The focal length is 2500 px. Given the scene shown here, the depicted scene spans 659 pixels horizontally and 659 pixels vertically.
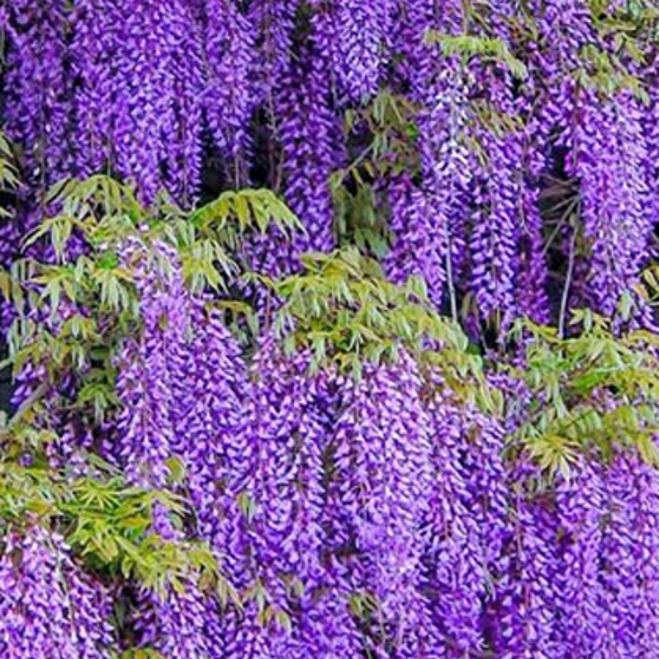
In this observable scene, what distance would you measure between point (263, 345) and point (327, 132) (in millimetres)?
668

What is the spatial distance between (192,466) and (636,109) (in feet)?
4.74

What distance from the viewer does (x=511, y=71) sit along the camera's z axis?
5.42m

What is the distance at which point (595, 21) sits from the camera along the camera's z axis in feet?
18.6

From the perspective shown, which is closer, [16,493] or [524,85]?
[16,493]

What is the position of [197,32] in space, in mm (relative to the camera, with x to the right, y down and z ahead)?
(-272, -613, 5145)

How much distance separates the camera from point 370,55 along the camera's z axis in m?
5.22

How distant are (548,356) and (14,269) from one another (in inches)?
46.6

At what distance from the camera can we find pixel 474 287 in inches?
217

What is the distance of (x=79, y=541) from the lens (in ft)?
15.1

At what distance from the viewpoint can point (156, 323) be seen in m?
4.74

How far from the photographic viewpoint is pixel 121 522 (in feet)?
15.2

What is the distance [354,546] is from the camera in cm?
499

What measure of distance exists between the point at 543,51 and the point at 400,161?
45 cm

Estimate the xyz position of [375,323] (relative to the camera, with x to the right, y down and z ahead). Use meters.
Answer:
(0.09, -0.01, 4.97)

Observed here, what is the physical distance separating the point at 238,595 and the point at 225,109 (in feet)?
3.44

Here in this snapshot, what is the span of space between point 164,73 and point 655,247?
4.86 ft

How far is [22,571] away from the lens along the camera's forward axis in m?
4.49

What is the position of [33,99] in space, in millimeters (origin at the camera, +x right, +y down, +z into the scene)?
(-605, -470, 5099)
